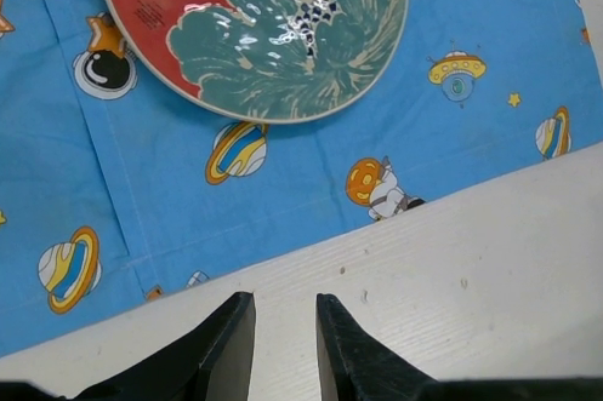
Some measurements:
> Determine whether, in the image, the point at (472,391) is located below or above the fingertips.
below
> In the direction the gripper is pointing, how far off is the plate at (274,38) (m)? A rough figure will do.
0.25 m
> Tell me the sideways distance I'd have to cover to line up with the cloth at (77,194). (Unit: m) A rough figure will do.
left: 0.14 m
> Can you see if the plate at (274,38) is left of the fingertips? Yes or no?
yes
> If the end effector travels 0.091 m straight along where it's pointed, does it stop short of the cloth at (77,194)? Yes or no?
yes
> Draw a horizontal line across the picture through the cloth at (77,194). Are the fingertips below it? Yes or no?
yes
